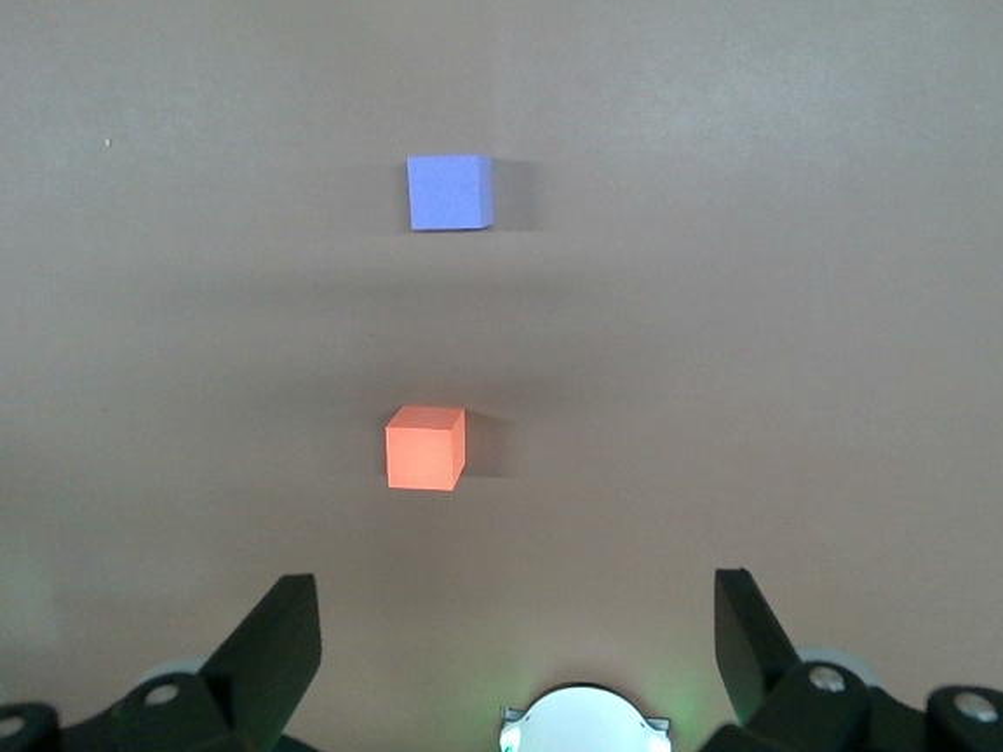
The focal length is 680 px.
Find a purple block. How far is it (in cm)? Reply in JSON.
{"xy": [448, 190], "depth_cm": 55.8}
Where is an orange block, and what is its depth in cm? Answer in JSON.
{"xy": [422, 448], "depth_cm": 61.6}
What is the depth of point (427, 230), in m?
0.625
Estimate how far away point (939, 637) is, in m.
0.687
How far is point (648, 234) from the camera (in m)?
0.611
